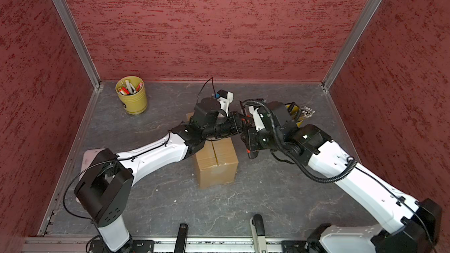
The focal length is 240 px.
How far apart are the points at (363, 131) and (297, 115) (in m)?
0.61
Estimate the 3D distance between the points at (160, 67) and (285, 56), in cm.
60.5
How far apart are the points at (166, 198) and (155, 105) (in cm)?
44.4
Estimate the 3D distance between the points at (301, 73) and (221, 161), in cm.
71.6
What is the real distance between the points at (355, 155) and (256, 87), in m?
0.53
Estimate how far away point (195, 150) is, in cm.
64.0
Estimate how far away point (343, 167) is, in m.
0.48
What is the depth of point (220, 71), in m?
1.22
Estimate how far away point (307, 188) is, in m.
0.89
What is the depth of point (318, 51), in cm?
112.2
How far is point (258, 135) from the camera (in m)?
0.68
